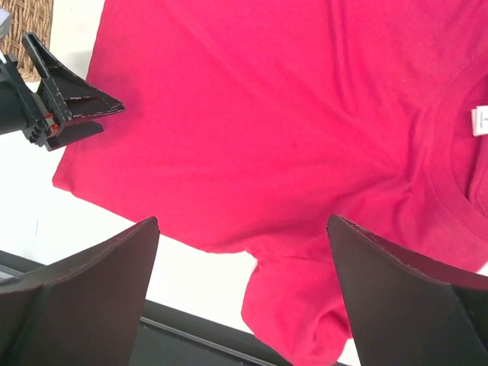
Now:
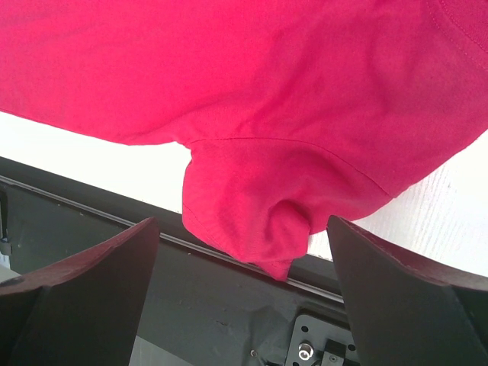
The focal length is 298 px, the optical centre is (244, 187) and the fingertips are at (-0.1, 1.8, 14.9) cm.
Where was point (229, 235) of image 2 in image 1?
[281, 332]
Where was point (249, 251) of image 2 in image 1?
[297, 347]
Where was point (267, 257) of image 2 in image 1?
[310, 355]
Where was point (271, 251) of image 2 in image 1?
[315, 350]
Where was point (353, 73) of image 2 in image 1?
[383, 224]
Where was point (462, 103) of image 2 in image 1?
[456, 257]
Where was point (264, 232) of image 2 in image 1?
[312, 336]
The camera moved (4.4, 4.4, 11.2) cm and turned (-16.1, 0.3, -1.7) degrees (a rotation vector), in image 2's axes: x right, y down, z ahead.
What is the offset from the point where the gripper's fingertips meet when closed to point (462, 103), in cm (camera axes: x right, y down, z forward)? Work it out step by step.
Same point in image 1: (456, 257)
Lens distortion: small
Corrected for the turn = (456, 257) rotated by (16.1, -0.3, 1.7) degrees = (447, 178)
Disparity in y = 178 - 103 = 75 px
Pixels from centre = 178 - 187 = -9 px
Depth = (focal length * move down - pixels from centre * move ahead) / disparity = (298 * 4.4 - (-9) * 11.2) / 75 = (1311.2 - (-100.8)) / 75 = 1412 / 75 = 18.8 cm
Right of the camera = (x - centre x) * depth / focal length = (462 - 244) * 18.8 / 298 = 13.8 cm
Down from the camera = (y - centre y) * depth / focal length = (103 - 187) * 18.8 / 298 = -5.3 cm
From the fingertips = (right, down, depth) - fingertips = (13.8, -5.3, 18.8) - (-0.1, 1.8, 14.9) = (13.9, -7.1, 3.9) cm
Between the fingers? no
